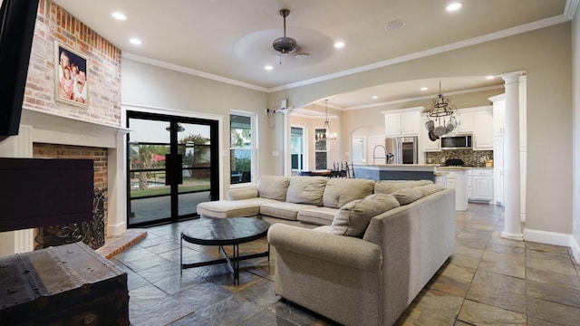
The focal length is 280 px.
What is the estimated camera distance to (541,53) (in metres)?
3.66

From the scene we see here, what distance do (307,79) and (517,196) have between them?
4285mm

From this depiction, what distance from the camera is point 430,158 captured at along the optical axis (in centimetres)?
800

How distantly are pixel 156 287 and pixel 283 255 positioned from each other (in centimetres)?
130

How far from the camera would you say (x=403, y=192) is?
236cm

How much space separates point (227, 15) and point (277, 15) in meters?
0.62

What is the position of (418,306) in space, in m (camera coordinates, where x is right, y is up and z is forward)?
(1.00, -1.12, 2.15)

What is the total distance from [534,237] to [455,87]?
173 inches

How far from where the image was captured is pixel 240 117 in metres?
6.61

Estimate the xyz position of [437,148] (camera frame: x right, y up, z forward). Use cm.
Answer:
(407, 41, 763)

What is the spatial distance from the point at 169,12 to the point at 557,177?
5319 mm

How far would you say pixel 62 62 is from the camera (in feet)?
10.6

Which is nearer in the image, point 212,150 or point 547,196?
point 547,196

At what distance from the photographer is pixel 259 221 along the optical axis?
10.4 feet

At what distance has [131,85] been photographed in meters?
4.61

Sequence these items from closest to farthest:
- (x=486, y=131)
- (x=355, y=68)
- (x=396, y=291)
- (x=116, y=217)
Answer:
(x=396, y=291) < (x=116, y=217) < (x=355, y=68) < (x=486, y=131)

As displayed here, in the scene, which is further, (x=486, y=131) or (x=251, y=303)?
(x=486, y=131)

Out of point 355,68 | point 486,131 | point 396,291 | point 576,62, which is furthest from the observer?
point 486,131

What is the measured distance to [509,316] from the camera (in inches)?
79.7

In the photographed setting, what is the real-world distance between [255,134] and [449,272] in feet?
16.5

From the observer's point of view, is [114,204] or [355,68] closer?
[114,204]

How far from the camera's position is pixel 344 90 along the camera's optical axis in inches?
221

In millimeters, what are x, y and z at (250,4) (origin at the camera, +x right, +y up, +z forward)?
(-445, 1784, 3113)
